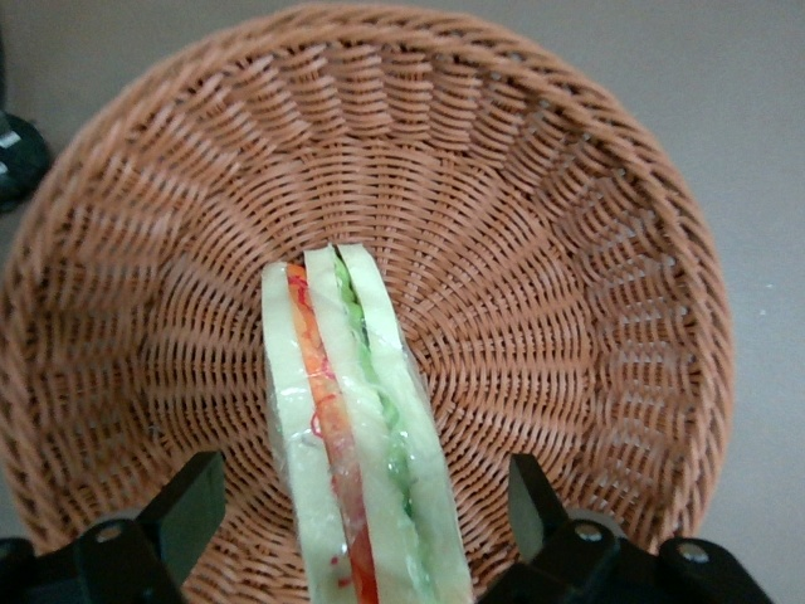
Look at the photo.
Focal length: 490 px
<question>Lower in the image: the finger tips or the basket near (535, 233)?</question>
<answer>The finger tips.</answer>
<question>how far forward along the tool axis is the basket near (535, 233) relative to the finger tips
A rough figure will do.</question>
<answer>About 8 cm.</answer>
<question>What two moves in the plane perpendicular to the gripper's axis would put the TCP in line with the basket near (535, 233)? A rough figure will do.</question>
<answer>Right by 7 cm, up by 8 cm.</answer>
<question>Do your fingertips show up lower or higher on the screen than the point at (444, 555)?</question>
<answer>Higher.</answer>
